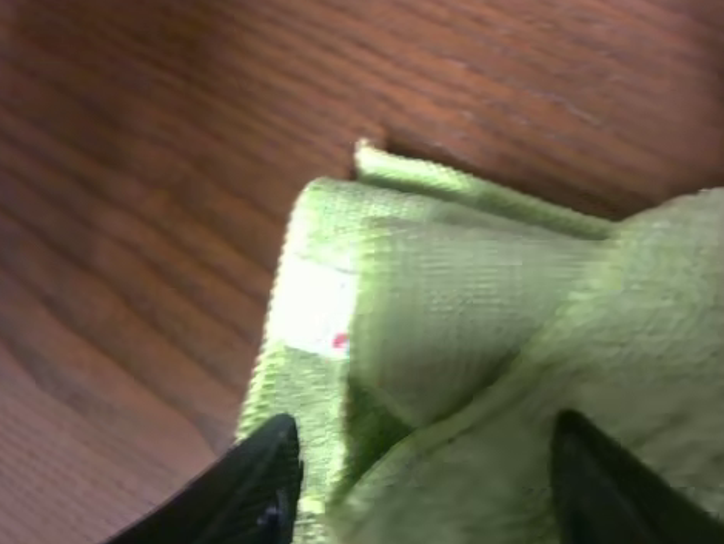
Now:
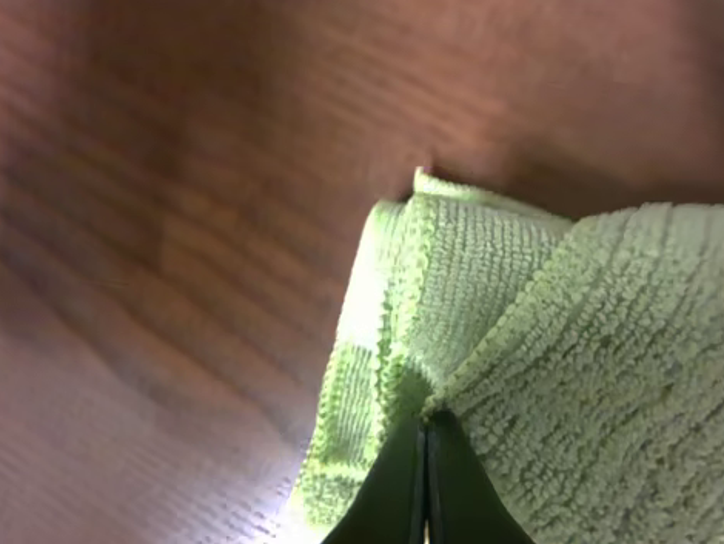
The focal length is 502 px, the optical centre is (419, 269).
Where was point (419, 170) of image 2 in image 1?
[364, 142]
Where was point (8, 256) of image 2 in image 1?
out of view
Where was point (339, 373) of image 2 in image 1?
[268, 380]
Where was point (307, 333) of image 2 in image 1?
[241, 332]
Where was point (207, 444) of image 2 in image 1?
[129, 459]
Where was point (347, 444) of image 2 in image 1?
hidden
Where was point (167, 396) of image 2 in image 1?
[87, 404]
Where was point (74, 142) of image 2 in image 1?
out of view
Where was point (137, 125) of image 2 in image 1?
[64, 102]
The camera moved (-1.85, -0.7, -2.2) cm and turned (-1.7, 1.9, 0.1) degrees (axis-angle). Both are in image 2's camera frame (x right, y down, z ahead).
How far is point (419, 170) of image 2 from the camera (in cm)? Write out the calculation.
Same point in image 1: (364, 142)
Lens distortion: small
Without the rotation = (364, 142) rotated by (1.7, -1.9, -0.1) degrees = (346, 126)
Disparity in x = 346 − 419 = -73 px
Pixels from centre = 346 − 419 = -73 px
Depth = (focal length × move right − pixels from centre × move ahead) / disparity = (502 × (-1.85) − (-73) × (-2.2)) / (-73) = (-928.7 − 160.6) / (-73) = -1089.3 / (-73) = 14.9 cm
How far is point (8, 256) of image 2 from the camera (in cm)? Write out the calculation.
Same point in image 1: out of view, so can't triangulate
Estimated depth ≈ 17.5 cm
